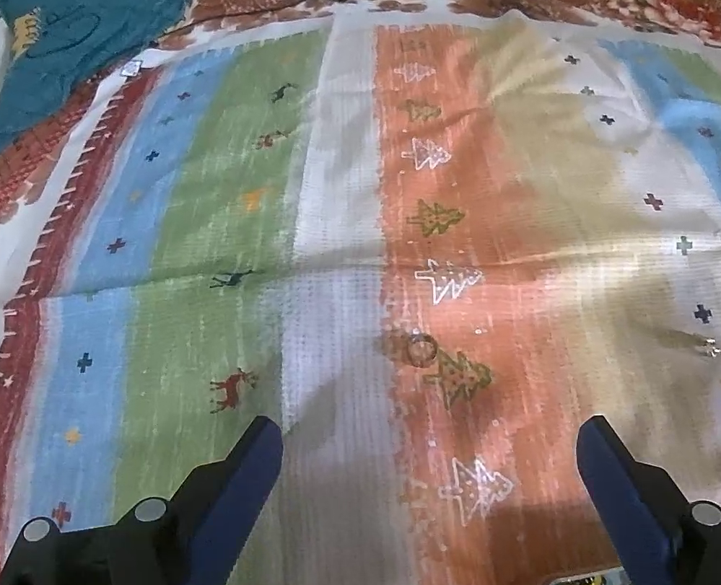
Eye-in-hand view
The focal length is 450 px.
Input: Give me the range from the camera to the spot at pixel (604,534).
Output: 19.0 centimetres.
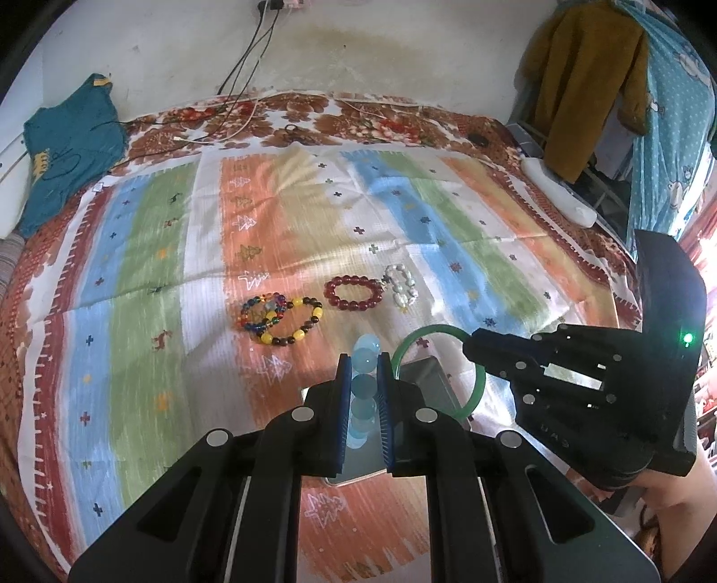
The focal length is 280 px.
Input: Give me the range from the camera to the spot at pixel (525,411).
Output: 11.4 centimetres.
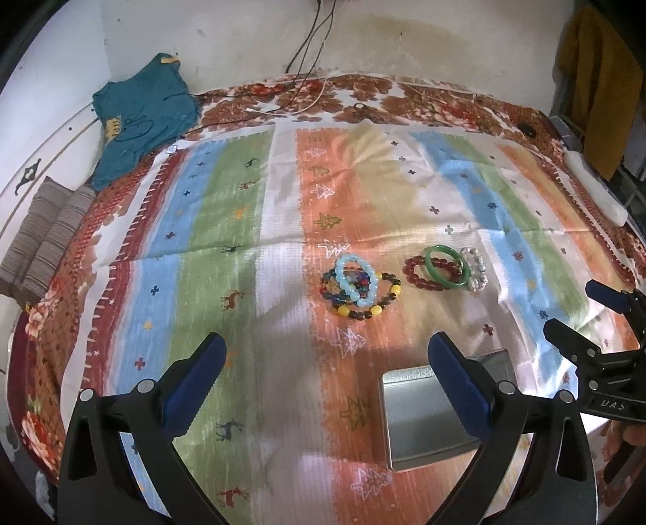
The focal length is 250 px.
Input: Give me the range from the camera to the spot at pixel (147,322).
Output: 27.1 centimetres.
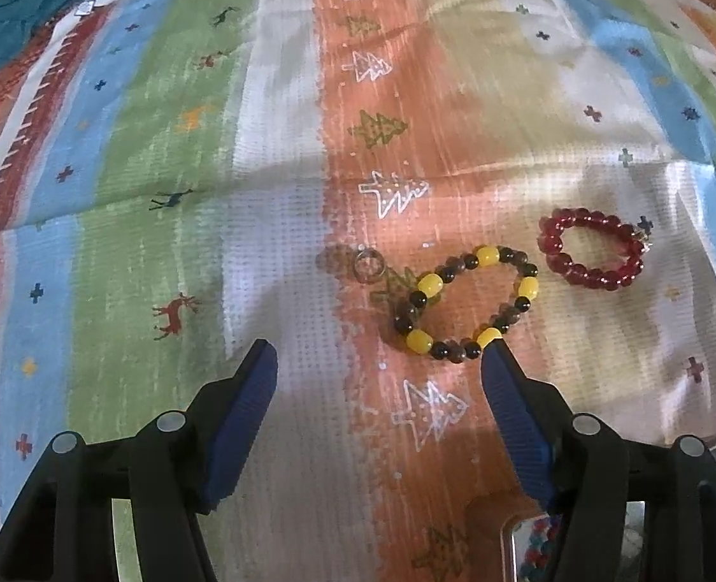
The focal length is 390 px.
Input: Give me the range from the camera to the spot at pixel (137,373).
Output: 20.2 centimetres.
